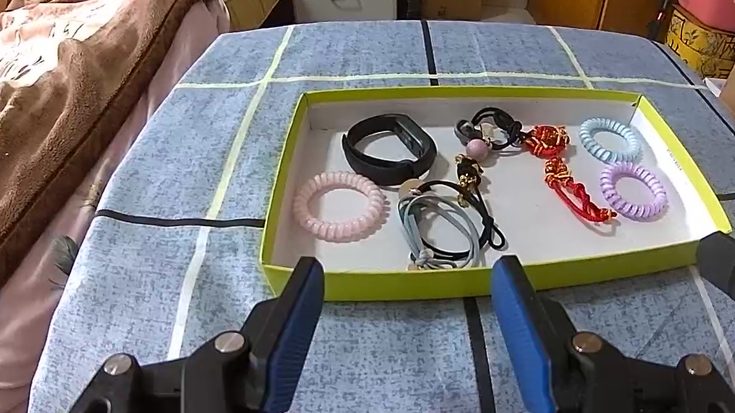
Query: The black wristband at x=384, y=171 is the destination. Which way should the tray at x=560, y=250 be pushed: left or right?
Result: Left.
Query: Which horizontal direction should the purple coil be moved so that it is in the centre of the image, not off to one side?
Result: Left.
Query: in the frame, does the pink bead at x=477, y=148 sit left or right of the purple coil?
Result: Left.
Query: With fingers that open to 0.02 metres, is the black wristband narrow enough for the gripper to close around it? Reply YES or NO.
Result: NO.
